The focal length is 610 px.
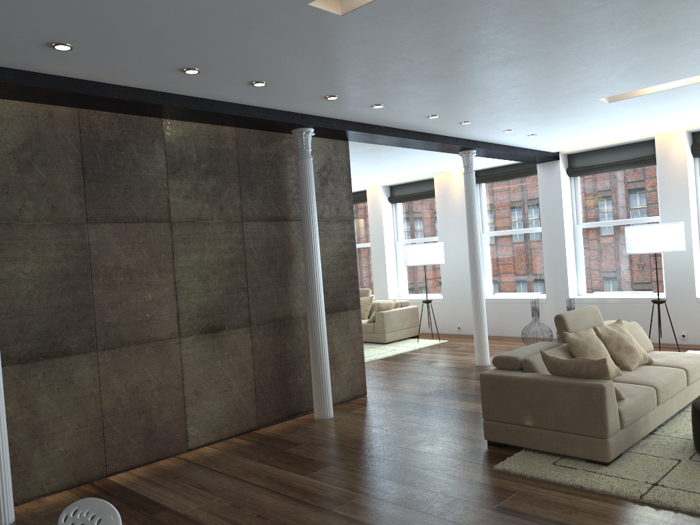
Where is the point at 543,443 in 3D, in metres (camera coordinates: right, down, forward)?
(1.43, 1.34, 4.48)

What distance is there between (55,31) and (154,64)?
76 cm

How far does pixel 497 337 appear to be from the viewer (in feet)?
34.8

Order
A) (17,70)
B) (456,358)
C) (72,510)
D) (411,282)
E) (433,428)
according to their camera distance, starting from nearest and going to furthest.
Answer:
(72,510), (17,70), (433,428), (456,358), (411,282)

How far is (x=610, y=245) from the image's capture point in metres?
9.54

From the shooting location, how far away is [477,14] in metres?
3.66

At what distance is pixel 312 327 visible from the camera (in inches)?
238

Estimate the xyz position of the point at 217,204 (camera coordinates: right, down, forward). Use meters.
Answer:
(-1.23, -0.53, 5.60)

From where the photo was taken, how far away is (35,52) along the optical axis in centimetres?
377

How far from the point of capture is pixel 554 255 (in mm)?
9851

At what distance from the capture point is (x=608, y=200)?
377 inches

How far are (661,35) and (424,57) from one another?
5.52 ft

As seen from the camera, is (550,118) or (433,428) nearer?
(433,428)

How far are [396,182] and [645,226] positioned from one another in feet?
17.6

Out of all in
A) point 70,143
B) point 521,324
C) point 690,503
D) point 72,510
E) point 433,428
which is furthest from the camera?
point 521,324

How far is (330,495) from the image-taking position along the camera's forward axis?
13.4 ft

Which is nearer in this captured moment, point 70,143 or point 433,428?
point 70,143

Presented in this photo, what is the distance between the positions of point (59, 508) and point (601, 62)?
17.2 feet

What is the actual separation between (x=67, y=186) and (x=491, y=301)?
7771 millimetres

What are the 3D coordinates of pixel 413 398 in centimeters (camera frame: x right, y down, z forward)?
(69, 148, 662)

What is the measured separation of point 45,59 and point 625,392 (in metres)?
4.77

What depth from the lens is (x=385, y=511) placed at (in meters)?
3.76

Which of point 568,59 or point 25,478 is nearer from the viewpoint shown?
point 25,478
